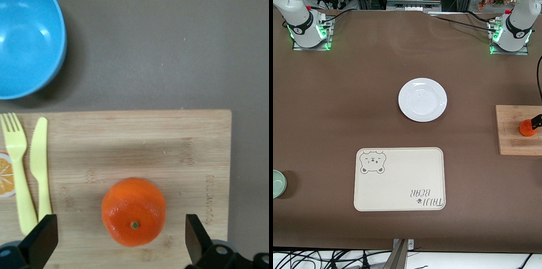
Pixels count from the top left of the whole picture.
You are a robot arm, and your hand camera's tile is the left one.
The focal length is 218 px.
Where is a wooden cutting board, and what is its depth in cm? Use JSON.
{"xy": [179, 146], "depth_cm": 27.5}
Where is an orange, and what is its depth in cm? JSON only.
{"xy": [134, 212], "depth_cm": 22.7}
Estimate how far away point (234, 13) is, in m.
0.271
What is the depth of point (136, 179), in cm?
26.0
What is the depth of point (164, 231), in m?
0.288
